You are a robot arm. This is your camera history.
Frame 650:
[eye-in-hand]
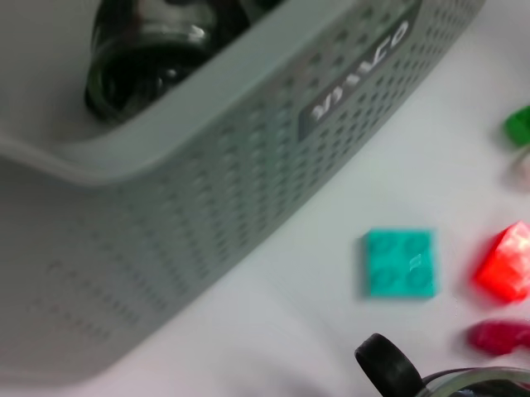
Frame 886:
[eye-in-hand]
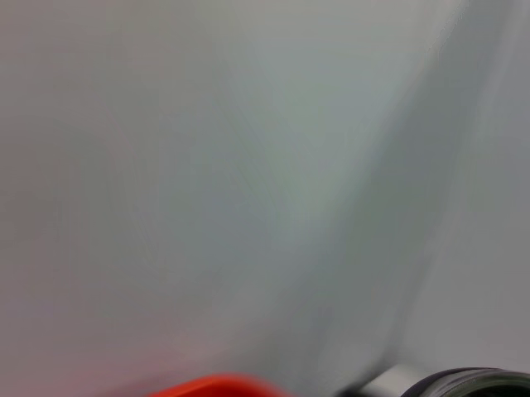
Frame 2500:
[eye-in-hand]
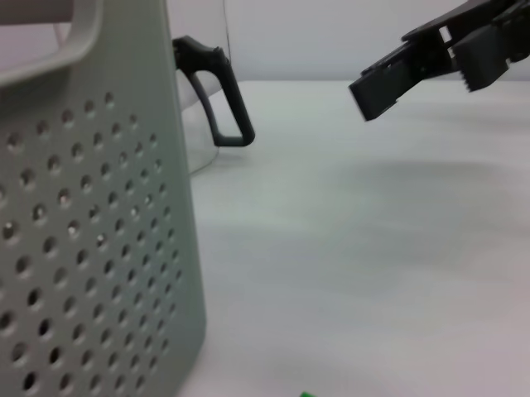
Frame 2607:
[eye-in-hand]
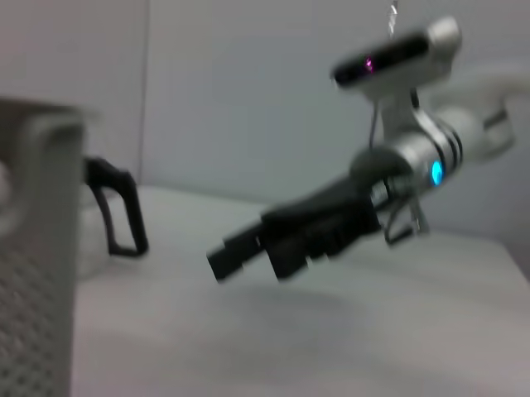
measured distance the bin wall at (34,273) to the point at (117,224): 44.9 cm
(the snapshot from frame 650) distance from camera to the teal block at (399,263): 24.3 cm
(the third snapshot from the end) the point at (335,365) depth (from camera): 65.5 cm
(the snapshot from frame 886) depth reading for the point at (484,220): 83.4 cm
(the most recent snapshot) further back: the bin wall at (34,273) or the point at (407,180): the point at (407,180)
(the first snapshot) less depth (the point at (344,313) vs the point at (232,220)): the point at (232,220)
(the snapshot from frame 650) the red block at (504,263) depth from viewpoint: 24.1 cm
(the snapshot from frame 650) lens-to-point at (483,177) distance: 26.8 cm
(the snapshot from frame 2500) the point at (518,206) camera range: 36.5 cm
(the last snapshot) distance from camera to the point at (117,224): 65.6 cm
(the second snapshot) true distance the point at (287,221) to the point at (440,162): 35.5 cm
